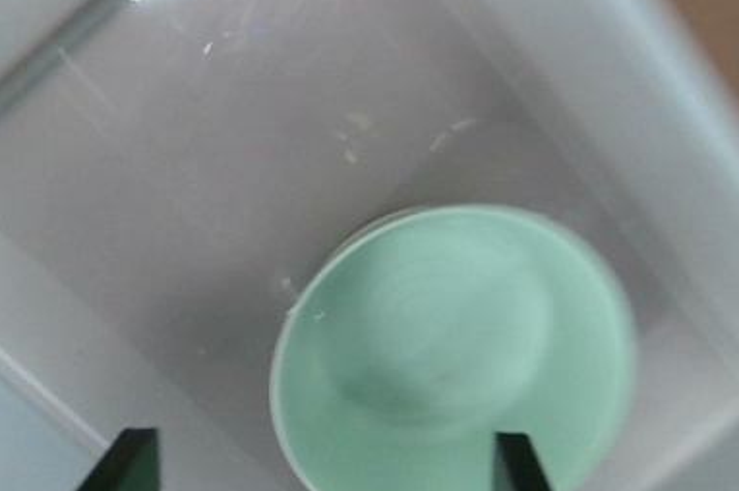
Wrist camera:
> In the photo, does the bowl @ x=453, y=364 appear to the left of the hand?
No.
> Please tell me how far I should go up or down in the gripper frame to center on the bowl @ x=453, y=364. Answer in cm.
You'd move 2.1 cm down.
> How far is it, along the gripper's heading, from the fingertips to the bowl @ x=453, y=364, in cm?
Something like 12.2 cm.
